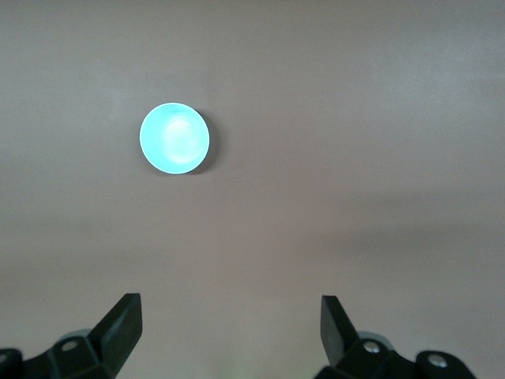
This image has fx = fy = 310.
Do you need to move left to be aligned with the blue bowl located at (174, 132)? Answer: Yes.
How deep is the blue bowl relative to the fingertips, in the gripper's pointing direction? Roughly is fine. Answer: 0.41 m.
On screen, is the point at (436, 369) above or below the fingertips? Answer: Below.
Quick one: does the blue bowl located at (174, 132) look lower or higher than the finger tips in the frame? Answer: Higher.
